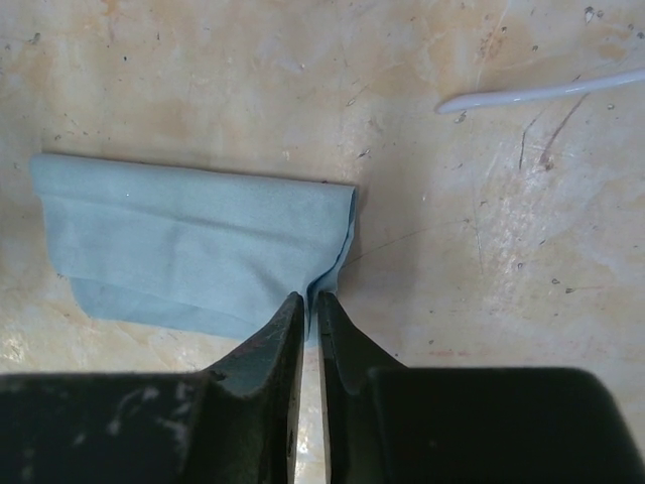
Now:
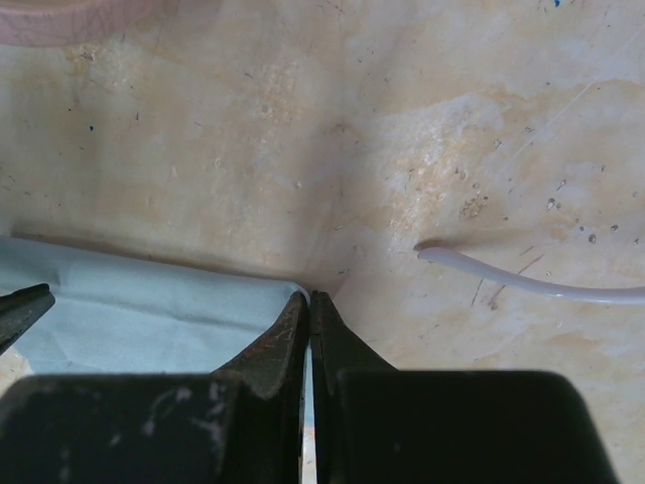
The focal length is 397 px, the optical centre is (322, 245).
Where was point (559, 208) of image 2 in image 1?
[602, 16]
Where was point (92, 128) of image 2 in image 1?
[125, 58]
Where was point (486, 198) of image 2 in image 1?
[504, 28]
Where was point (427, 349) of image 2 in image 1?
[478, 236]
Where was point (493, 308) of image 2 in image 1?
[548, 167]
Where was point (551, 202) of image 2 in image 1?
[589, 11]
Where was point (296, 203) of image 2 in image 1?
[304, 85]
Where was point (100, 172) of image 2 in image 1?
[136, 99]
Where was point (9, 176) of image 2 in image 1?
[72, 121]
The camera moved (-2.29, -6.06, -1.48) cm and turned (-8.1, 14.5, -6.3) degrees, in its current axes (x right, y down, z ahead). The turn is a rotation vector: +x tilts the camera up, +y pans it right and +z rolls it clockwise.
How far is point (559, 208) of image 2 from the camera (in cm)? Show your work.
In image 1: (602, 16)
Lens distortion: small
Without the rotation = (602, 16) rotated by (8.1, -14.5, 6.3) degrees = (512, 1)
Shift in y = 1 - 208 = -207 px
Pixels from centre = 1 - 245 = -244 px
Depth = (focal length * move down - pixels from centre * move ahead) / shift = (397 * (-6.06) - (-244) * (-1.48)) / (-207) = (-2405.82 - 361.12) / (-207) = -2766.94 / (-207) = 13.4 cm
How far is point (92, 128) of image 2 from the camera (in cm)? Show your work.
In image 1: (125, 58)
Lens distortion: small
Without the rotation = (125, 58) rotated by (8.1, -14.5, 6.3) degrees = (-17, -95)
Shift in y = -95 - 128 = -223 px
Pixels from centre = -95 - 245 = -340 px
Depth = (focal length * move down - pixels from centre * move ahead) / shift = (397 * (-6.06) - (-340) * (-1.48)) / (-223) = (-2405.82 - 503.2) / (-223) = -2909.02 / (-223) = 13.0 cm
